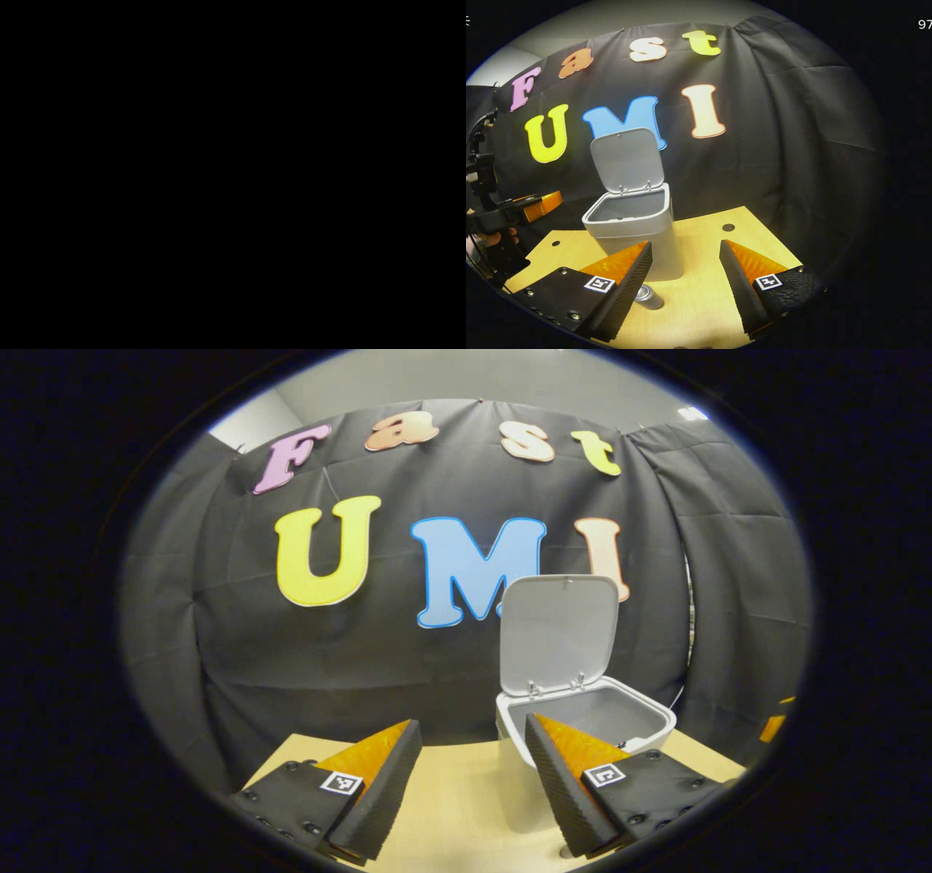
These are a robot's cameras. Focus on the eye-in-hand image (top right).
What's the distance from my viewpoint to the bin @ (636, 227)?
27.4 centimeters
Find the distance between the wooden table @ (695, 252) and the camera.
49.7 centimeters
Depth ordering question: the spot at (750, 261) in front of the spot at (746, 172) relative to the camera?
yes
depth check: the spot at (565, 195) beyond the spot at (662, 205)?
yes
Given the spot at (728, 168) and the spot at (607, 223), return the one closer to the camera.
the spot at (607, 223)
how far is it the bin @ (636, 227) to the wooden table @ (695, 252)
32.0 centimeters
